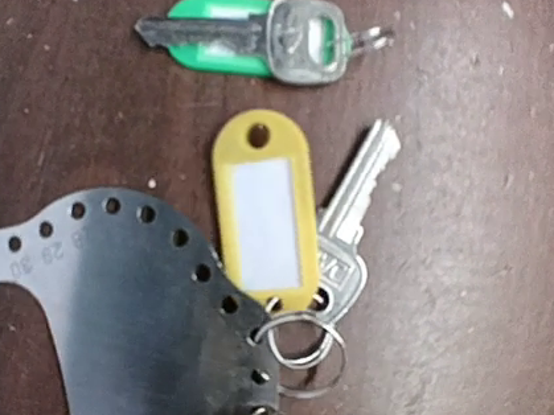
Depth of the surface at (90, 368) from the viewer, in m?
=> ~0.097 meters
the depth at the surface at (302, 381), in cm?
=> ~10.5 centimeters
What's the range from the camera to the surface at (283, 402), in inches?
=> ~4.1 inches
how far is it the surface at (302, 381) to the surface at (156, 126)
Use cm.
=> ~7.3 centimeters
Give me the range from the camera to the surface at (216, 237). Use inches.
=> ~4.1 inches
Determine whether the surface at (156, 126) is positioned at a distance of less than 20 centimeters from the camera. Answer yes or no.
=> yes
